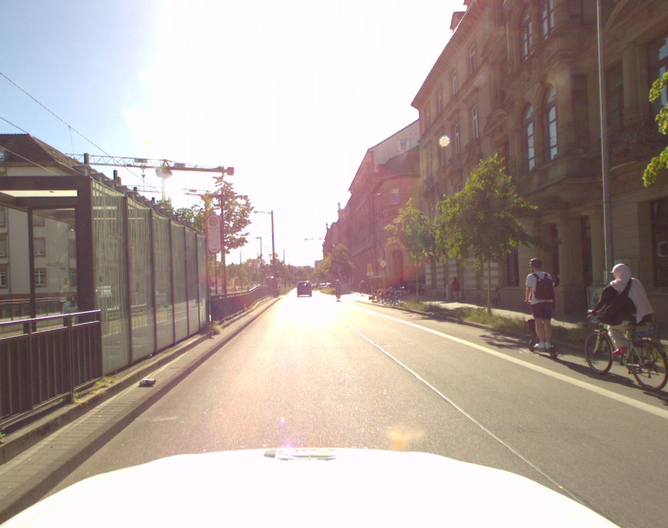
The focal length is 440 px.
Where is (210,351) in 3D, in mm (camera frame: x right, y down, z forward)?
(-2677, 1876, 9206)

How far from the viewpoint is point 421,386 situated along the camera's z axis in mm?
6552

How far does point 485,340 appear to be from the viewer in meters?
11.8

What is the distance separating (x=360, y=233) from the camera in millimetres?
76862

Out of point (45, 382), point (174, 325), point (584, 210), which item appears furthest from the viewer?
point (584, 210)

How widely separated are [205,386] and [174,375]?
0.61 metres

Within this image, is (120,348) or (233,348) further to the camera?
(233,348)

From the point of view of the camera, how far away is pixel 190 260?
34.6ft

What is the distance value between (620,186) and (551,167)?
2531 mm

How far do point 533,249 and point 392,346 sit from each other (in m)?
11.7

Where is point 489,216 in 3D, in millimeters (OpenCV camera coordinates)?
(5368, -1621, 16123)

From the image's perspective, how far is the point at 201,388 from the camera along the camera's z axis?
20.4ft

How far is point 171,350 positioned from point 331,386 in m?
3.62

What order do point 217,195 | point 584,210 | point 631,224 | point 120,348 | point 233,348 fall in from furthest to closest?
point 217,195, point 584,210, point 631,224, point 233,348, point 120,348

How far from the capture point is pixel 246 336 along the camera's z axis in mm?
12466

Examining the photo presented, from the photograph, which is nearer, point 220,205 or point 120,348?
point 120,348

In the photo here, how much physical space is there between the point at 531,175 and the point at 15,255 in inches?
1879

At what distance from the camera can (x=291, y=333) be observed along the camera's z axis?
520 inches

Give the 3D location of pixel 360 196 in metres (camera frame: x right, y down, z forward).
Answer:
(4.16, -11.49, 77.02)

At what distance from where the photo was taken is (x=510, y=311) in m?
19.1

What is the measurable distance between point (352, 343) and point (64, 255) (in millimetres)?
45005

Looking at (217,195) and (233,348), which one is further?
(217,195)

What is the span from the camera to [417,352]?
31.7ft
